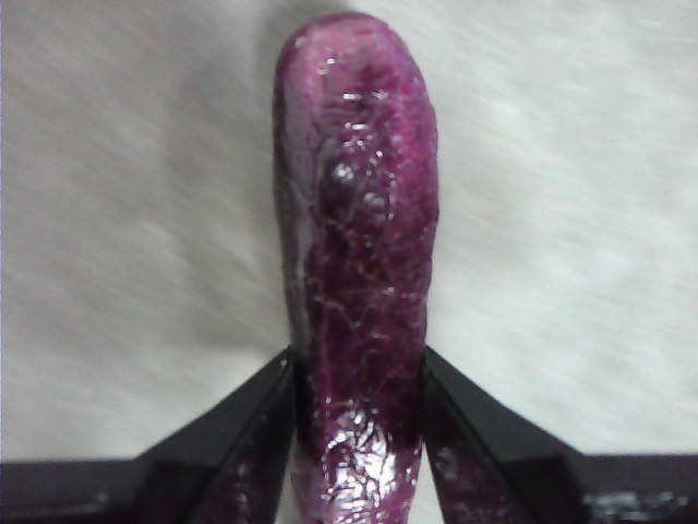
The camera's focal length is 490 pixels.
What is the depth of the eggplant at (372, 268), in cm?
11.0
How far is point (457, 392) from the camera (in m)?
0.101
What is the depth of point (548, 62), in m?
0.157
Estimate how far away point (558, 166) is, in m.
0.160
